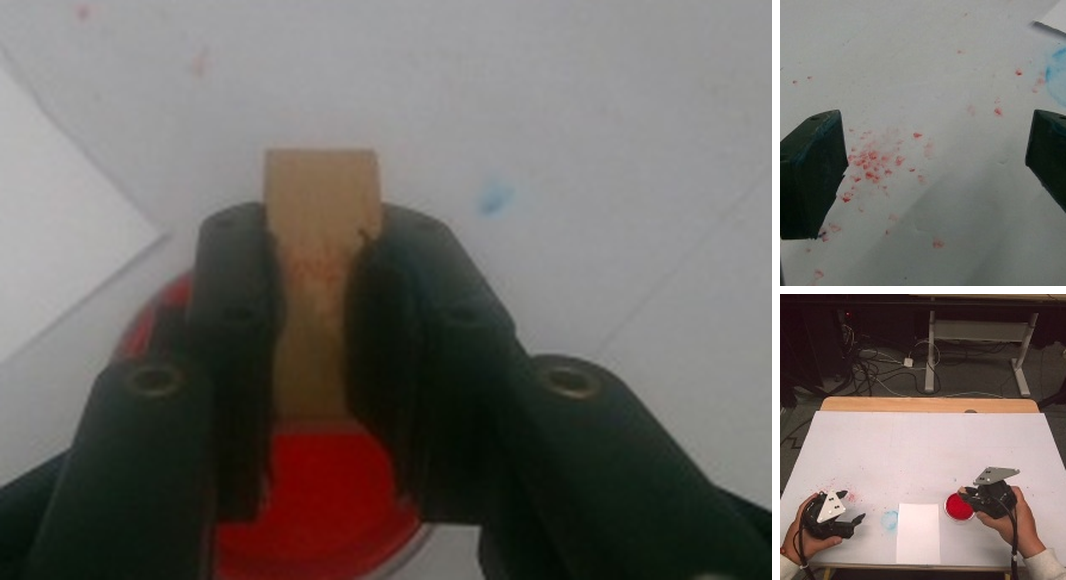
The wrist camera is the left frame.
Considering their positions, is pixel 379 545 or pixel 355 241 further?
pixel 379 545

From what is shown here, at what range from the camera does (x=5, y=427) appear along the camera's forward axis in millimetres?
160

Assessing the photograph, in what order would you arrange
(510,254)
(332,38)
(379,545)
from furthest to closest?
1. (332,38)
2. (510,254)
3. (379,545)

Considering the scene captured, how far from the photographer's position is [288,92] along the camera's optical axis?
21.5 centimetres

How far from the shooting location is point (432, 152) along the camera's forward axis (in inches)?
8.41

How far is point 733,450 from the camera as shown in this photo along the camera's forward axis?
19.2 cm

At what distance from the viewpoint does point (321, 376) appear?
0.318 feet

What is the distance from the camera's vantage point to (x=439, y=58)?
0.229 metres

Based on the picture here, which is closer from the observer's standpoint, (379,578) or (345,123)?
(379,578)

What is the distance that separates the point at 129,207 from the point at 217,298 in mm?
120

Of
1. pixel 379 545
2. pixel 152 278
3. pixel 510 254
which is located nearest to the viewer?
pixel 379 545

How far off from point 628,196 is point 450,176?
50 millimetres

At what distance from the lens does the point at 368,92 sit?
0.219m

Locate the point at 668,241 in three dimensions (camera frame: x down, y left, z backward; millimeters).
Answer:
(-14, -75, -214)

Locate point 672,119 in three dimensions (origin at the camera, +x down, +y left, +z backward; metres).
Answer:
(-0.051, -0.084, -0.234)

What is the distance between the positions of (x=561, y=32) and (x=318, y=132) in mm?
90

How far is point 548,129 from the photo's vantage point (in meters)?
0.224

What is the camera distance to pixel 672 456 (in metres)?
0.068

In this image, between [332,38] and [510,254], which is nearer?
[510,254]

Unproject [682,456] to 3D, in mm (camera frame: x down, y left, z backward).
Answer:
(14, -25, -68)

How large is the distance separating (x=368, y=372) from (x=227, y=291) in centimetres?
2.3

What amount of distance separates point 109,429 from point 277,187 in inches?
2.06
